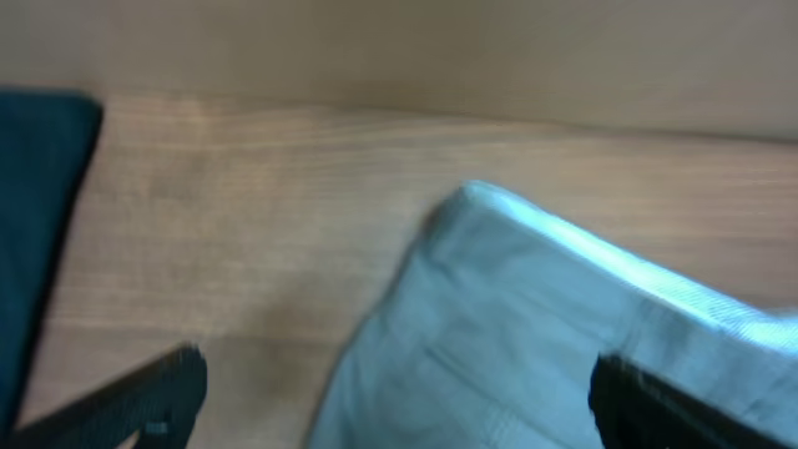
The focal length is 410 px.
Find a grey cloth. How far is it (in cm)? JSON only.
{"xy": [519, 298], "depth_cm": 26.4}
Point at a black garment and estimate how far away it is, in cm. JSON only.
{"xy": [48, 120], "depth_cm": 26.7}
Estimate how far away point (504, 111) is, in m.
0.288
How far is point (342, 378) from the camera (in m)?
0.246
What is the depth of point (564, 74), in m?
0.242
